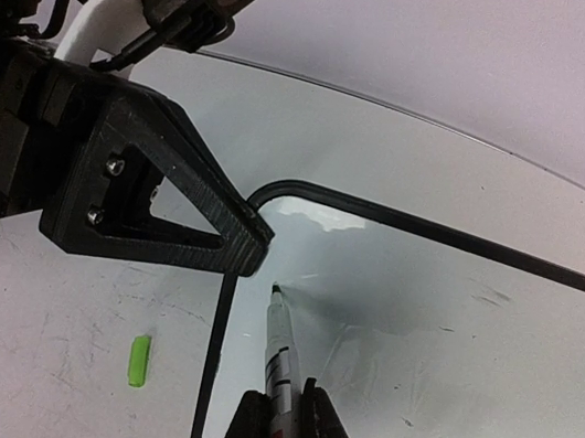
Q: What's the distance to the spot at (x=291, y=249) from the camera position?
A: 13.9 centimetres
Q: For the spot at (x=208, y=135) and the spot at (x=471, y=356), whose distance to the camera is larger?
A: the spot at (x=208, y=135)
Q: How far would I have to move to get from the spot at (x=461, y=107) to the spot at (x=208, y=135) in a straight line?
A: 37.7 centimetres
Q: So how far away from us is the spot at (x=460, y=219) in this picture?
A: 39.7 centimetres
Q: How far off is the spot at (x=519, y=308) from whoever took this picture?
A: 11.8 centimetres
